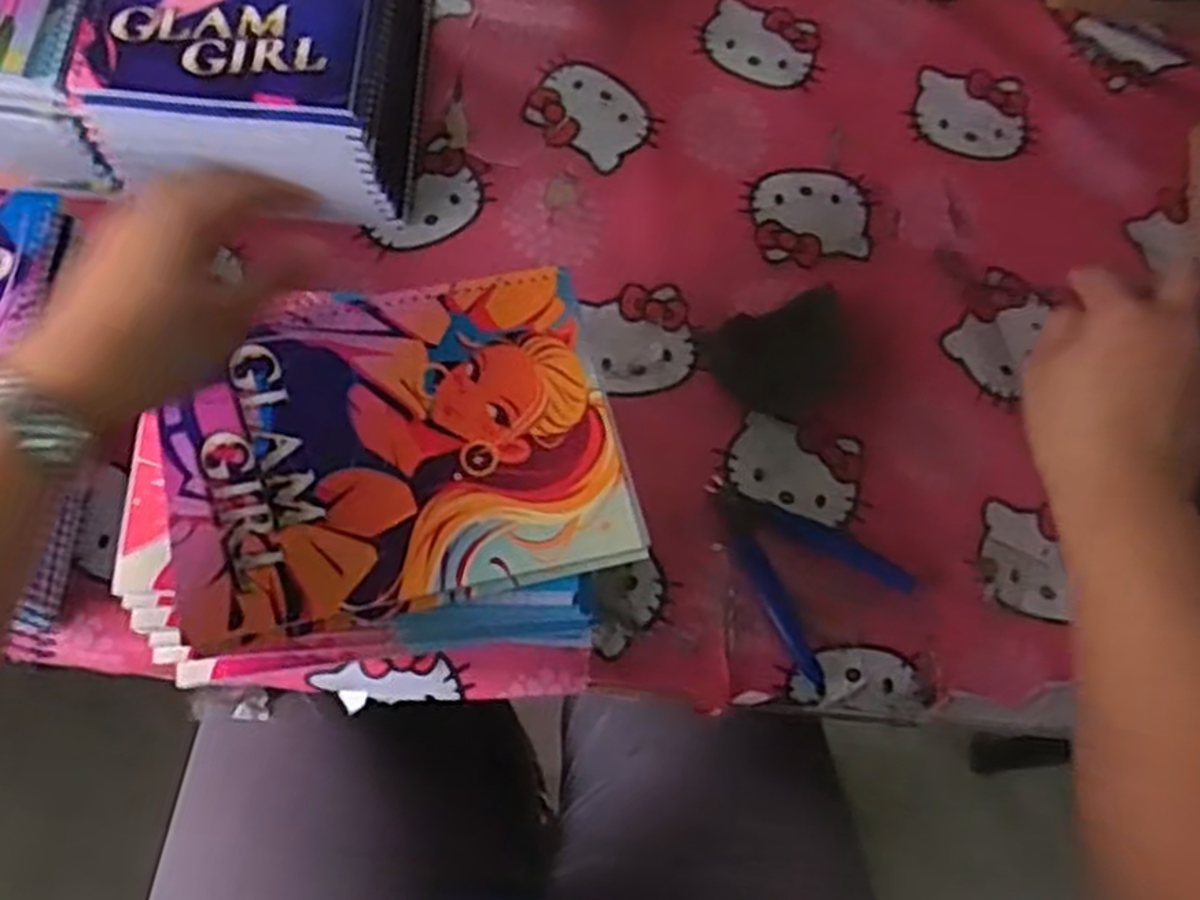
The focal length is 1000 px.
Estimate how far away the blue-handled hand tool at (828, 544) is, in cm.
56.7
